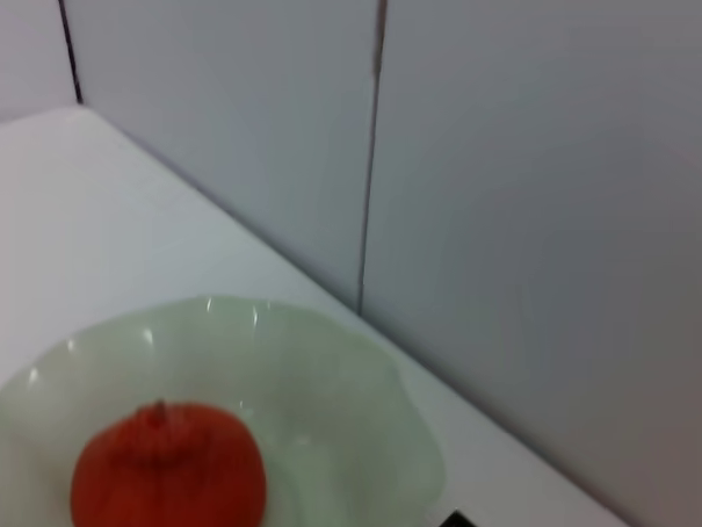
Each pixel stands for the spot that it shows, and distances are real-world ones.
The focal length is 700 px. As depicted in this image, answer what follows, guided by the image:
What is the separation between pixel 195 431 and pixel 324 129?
8.31 inches

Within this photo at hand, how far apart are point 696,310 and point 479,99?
0.138 m

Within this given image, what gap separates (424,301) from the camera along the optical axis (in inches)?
17.05

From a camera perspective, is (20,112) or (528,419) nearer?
(528,419)

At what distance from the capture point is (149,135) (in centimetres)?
63.4

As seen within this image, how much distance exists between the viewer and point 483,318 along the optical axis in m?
0.399

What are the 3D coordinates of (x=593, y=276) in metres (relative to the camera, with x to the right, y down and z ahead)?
(0.114, 0.006, 0.333)

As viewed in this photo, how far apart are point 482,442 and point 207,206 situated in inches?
11.88

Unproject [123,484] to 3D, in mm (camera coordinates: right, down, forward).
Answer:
(-99, 97, 310)

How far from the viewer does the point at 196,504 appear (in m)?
0.310

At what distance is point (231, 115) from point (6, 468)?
289mm

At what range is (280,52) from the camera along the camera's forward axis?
0.448 meters

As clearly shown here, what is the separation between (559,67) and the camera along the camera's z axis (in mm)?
306

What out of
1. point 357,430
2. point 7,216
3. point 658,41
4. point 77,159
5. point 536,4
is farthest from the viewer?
point 77,159

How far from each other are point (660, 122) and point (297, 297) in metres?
0.279

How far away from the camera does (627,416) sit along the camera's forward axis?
1.143ft

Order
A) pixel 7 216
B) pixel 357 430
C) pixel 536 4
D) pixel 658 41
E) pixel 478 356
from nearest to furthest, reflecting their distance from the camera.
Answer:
1. pixel 658 41
2. pixel 536 4
3. pixel 357 430
4. pixel 478 356
5. pixel 7 216

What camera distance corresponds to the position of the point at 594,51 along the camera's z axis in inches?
11.47

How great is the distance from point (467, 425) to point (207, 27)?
0.323 m

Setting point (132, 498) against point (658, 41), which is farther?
point (132, 498)

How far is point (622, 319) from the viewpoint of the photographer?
0.329m

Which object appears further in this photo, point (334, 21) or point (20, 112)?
point (20, 112)

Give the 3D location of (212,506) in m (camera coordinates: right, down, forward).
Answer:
(-0.061, 0.107, 0.312)
